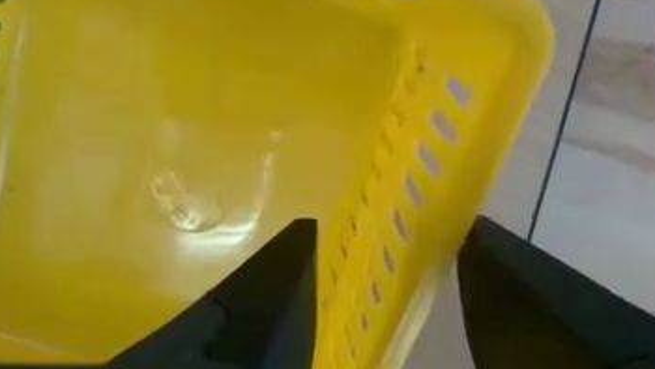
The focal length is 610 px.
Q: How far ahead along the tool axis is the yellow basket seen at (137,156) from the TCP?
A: It's 8 centimetres.
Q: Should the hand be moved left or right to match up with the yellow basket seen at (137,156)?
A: From what I can see, left.
